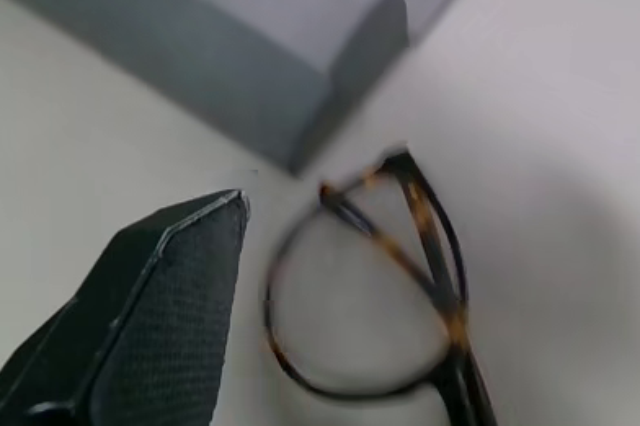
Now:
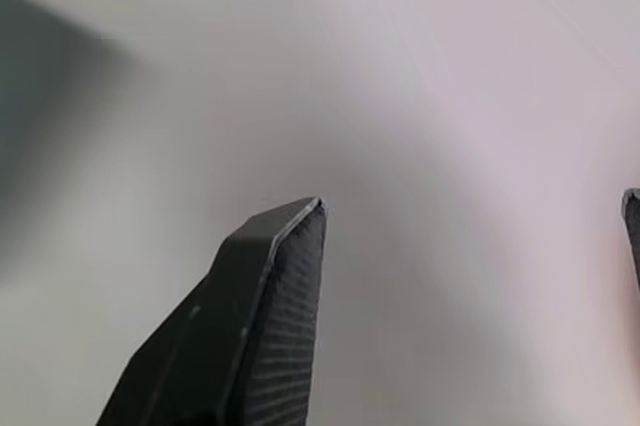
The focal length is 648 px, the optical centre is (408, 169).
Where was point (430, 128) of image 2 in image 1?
[630, 61]
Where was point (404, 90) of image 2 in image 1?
[593, 35]
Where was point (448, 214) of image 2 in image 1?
out of view
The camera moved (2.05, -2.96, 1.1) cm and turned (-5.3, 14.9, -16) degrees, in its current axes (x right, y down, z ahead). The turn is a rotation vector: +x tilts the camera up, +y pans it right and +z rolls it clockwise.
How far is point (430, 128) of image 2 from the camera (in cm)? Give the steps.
Same point in image 1: (630, 61)
Lens distortion: small
With the camera's turn undone = (630, 61) rotated by (5.3, -14.9, 16) degrees = (485, 47)
Parallax in y = 47 − 128 = -81 px
Pixels from centre = 47 − 169 = -122 px
Depth = (focal length × move down − pixels from centre × move ahead) / parallax = (648 × (-2.96) − (-122) × 1.1) / (-81) = (-1918.08 − (-134.2)) / (-81) = -1783.88 / (-81) = 22.0 cm
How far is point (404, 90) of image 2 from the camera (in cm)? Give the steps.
Same point in image 1: (593, 35)
Lens distortion: small
With the camera's turn undone = (593, 35) rotated by (5.3, -14.9, 16) degrees = (460, 12)
Parallax in y = 12 − 90 = -78 px
Pixels from centre = 12 − 169 = -157 px
Depth = (focal length × move down − pixels from centre × move ahead) / parallax = (648 × (-2.96) − (-157) × 1.1) / (-78) = (-1918.08 − (-172.7)) / (-78) = -1745.38 / (-78) = 22.4 cm
